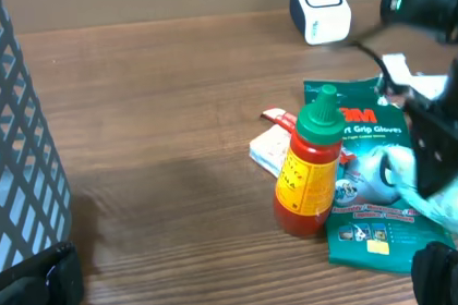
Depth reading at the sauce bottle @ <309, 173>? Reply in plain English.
I'd estimate 0.315m.
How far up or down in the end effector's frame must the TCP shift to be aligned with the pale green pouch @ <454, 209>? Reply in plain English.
The gripper should go 0.141m down.
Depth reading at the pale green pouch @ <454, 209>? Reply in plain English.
I'd estimate 0.338m.
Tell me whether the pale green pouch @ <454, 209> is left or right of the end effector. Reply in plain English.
Right!
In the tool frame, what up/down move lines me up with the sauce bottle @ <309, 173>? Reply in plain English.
Shift 0.097m down.
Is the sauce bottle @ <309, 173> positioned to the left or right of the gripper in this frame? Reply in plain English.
Right!
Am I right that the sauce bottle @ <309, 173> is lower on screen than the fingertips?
No.
